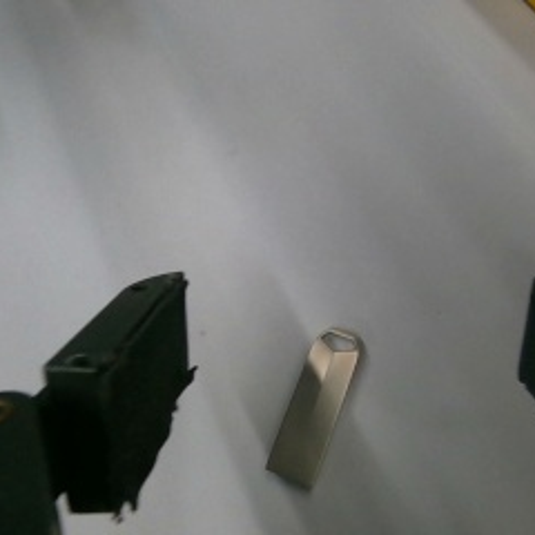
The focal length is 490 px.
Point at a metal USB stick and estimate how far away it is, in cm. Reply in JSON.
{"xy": [315, 409], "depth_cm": 11.9}
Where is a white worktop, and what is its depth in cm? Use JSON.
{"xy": [393, 168], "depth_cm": 14.8}
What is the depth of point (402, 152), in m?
0.150
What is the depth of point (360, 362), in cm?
12.6
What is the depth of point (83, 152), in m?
0.160
